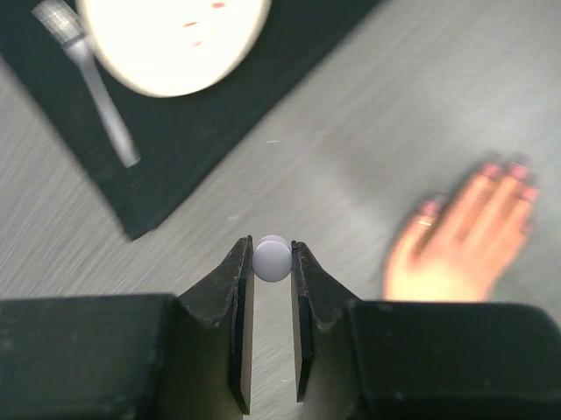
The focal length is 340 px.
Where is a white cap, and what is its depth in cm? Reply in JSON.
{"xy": [273, 253], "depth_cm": 12.7}
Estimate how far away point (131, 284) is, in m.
0.45
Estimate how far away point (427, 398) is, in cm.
2.9
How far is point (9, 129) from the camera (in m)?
0.47
